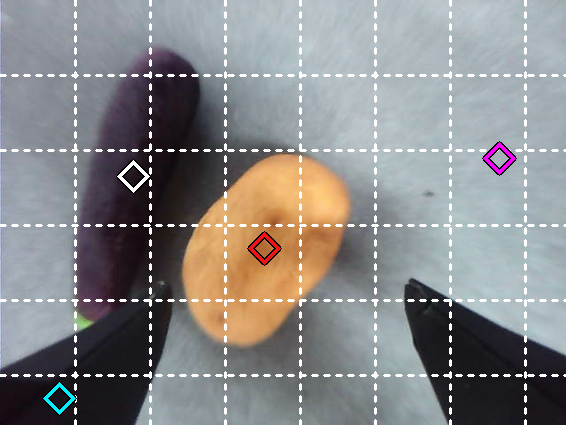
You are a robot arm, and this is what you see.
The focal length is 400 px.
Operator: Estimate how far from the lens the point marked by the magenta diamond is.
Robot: 20.0 cm
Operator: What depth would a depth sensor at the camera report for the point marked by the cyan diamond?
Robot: 7.7 cm
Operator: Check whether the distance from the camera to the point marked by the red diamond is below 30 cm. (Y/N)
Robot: Y
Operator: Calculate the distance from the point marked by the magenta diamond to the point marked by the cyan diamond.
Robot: 20.2 cm
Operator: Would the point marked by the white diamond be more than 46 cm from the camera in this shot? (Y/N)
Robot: N
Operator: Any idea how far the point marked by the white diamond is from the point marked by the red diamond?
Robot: 8.9 cm
